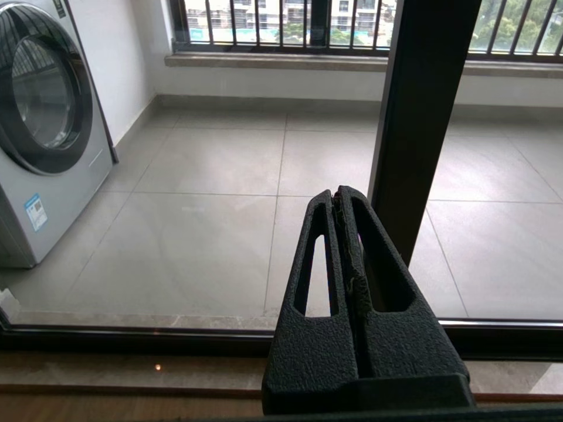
The scene depth at pixel 73,244 is 1.28 m.
In this image, the depth of pixel 521,77 is roughly 1.84 m.
The camera sees pixel 562,272 at a depth of 1.14 m.
Weighing pixel 501,261 against pixel 209,25 for camera distance, the nearer is pixel 501,261.
Pixel 216,84 has a depth from the camera of 2.03 m.
